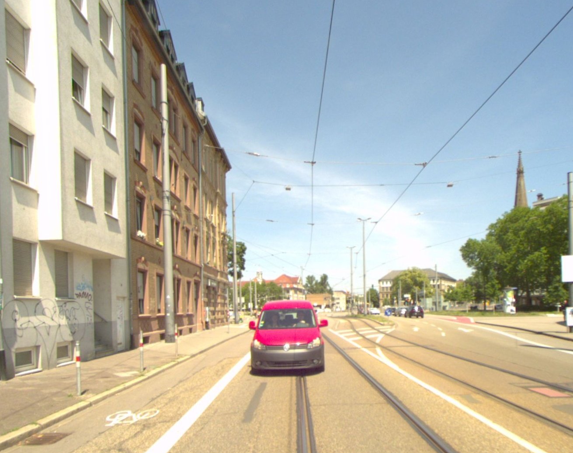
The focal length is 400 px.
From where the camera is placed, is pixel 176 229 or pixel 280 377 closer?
pixel 280 377

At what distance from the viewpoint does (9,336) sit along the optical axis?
9061 mm

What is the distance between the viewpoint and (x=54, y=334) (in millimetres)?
10701

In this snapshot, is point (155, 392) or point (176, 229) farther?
point (176, 229)

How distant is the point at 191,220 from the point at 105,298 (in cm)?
1250

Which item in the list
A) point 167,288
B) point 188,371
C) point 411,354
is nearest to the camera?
point 188,371

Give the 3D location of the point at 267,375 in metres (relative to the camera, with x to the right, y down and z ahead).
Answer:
(-0.44, 3.28, 8.36)

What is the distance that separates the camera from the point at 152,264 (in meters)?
18.7

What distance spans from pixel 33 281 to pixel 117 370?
10.4ft

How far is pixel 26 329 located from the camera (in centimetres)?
967

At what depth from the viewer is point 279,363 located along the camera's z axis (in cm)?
840

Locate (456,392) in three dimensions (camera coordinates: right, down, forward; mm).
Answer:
(3245, 3118, 7044)

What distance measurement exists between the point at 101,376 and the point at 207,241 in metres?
21.9

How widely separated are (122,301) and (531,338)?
62.9 ft

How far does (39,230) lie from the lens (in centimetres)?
1060

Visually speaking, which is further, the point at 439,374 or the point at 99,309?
the point at 99,309

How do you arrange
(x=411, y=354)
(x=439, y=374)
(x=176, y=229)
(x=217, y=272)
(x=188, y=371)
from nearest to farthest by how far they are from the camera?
1. (x=439, y=374)
2. (x=188, y=371)
3. (x=411, y=354)
4. (x=176, y=229)
5. (x=217, y=272)

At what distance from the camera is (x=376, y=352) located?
1351cm

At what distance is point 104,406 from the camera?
710cm

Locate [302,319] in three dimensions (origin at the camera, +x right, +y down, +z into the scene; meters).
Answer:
(0.46, 2.73, 11.34)

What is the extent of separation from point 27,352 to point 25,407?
11.1 feet

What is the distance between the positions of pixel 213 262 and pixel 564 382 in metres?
28.0

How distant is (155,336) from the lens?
18.0m
